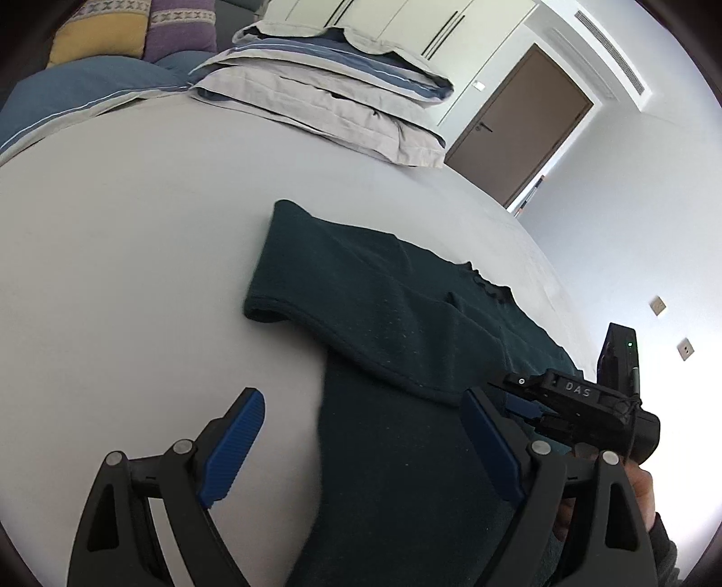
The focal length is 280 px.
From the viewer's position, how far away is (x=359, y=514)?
0.124 m

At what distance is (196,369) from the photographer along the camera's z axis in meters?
0.142

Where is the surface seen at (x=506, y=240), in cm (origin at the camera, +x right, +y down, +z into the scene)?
(47.5, -22.5, 79.4)

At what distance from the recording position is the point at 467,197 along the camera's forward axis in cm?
90.2

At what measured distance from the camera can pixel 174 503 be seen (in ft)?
0.144

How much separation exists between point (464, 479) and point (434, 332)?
0.133 m

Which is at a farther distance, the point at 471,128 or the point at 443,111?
the point at 471,128

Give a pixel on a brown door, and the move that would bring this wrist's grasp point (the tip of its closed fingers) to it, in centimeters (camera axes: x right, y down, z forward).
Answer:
(519, 122), offset (157.8, -190.1, 181.3)

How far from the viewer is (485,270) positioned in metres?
0.499

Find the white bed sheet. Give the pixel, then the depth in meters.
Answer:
[136, 249], 0.162 meters

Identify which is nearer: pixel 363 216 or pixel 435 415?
pixel 435 415

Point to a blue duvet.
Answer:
(81, 95)

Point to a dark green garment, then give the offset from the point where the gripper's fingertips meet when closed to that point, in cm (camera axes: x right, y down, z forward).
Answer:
(361, 289), offset (0.0, -5.2, 10.7)

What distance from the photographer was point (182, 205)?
0.707 feet

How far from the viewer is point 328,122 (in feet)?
1.795

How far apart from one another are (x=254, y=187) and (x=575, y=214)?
2.468 meters

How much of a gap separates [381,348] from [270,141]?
43.9cm

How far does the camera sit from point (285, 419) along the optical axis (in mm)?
154

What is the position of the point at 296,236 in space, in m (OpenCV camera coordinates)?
(-0.058, -0.065, 0.236)

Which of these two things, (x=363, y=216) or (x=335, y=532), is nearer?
(x=335, y=532)

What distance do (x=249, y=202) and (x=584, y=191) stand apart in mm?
2611
